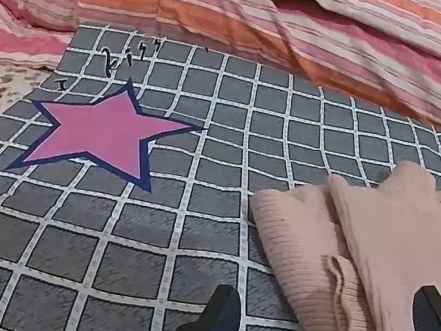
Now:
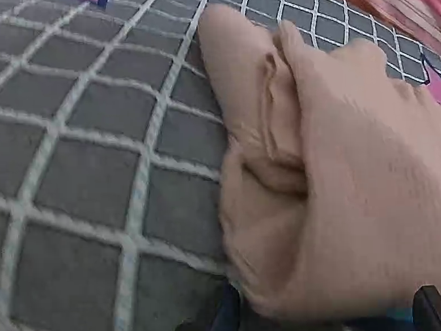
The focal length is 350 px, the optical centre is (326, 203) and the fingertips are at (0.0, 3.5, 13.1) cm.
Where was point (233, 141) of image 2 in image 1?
out of view
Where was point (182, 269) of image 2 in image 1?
out of view
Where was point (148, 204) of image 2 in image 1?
out of view
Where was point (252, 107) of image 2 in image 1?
[327, 320]
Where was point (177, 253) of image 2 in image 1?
out of view
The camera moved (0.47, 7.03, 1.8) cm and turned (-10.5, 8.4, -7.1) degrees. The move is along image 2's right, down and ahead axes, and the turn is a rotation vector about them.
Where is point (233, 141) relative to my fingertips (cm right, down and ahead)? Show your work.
In image 1: out of view, so can't triangulate
Depth: about 14.8 cm
Right of the camera: about -4.1 cm
Down from the camera: about -2.7 cm
Offset = (right, down, depth) - fingertips = (-4.1, -2.7, 14.8) - (0.0, 3.5, 13.1) = (-4.1, -6.2, 1.7) cm
Between the fingers? no
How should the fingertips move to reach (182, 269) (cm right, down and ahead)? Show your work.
In image 1: out of view, so can't triangulate
Depth: about 11.1 cm
Right of the camera: about -4.9 cm
Down from the camera: about 2.2 cm
Offset = (right, down, depth) - fingertips = (-4.9, 2.2, 11.1) - (0.0, 3.5, 13.1) = (-4.9, -1.3, -2.0) cm
Between the fingers? maybe
